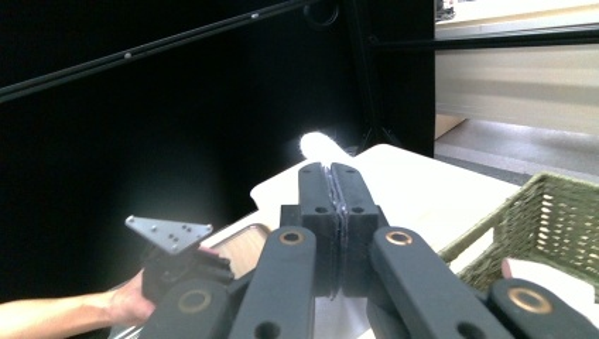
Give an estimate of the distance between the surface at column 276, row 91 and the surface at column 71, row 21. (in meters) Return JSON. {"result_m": 0.80}
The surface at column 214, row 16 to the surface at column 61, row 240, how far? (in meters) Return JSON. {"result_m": 1.07}
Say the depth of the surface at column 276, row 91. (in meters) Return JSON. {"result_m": 1.47}
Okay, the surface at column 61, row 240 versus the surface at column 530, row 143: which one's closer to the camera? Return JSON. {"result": "surface at column 61, row 240"}
